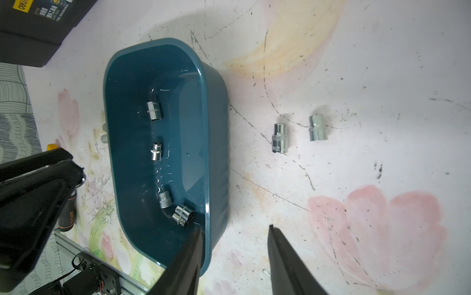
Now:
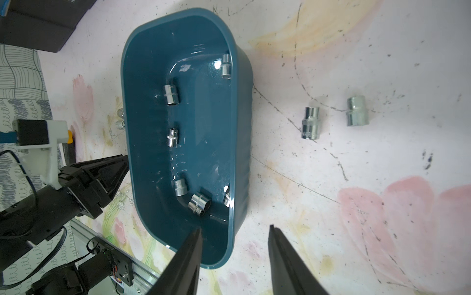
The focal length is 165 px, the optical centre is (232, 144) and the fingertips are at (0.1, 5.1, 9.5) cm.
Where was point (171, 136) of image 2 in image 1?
[154, 150]
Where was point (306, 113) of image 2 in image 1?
[275, 130]
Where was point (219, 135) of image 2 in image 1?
[200, 149]
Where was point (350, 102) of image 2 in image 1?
[312, 120]
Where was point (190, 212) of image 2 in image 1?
[174, 224]
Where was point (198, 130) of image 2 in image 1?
[181, 144]
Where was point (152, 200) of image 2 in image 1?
[137, 213]
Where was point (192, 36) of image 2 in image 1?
[169, 60]
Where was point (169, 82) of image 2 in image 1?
[152, 99]
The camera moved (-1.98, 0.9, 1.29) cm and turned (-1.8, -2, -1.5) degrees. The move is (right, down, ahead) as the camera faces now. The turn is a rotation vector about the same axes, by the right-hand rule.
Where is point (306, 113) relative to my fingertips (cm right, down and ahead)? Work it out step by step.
Same point in image 1: (275, 130)
Lens distortion: small
Without the rotation = (275, 130) rotated by (1.8, 2, 1.5) degrees = (282, 126)
Shift in x = 282 - 306 = -24 px
Pixels from centre = 282 - 232 = 50 px
Depth = (focal length × move right - pixels from centre × move ahead) / shift = (165 × (-1.98) - 50 × 1.29) / (-24) = (-326.7 - 64.5) / (-24) = -391.2 / (-24) = 16.3 cm
Right of the camera ≈ 7.3 cm
Down from the camera ≈ -2.8 cm
From the fingertips = (right, down, depth) - fingertips = (7.3, -2.8, 16.3) - (0.1, 5.1, 9.5) = (7.2, -7.9, 6.8) cm
Between the fingers? no
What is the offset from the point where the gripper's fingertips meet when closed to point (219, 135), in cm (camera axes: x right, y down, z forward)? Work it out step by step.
Same point in image 1: (200, 149)
Lens distortion: small
Without the rotation = (200, 149) rotated by (1.8, 2, 1.5) degrees = (206, 143)
Shift in x = 206 - 219 = -13 px
Pixels from centre = 206 - 232 = -26 px
Depth = (focal length × move right - pixels from centre × move ahead) / shift = (165 × (-1.98) - (-26) × 1.29) / (-13) = (-326.7 - (-33.54)) / (-13) = -293.16 / (-13) = 22.6 cm
Right of the camera ≈ -1.9 cm
Down from the camera ≈ -1.1 cm
From the fingertips = (right, down, depth) - fingertips = (-1.9, -1.1, 22.6) - (0.1, 5.1, 9.5) = (-2.0, -6.2, 13.1) cm
Between the fingers? no
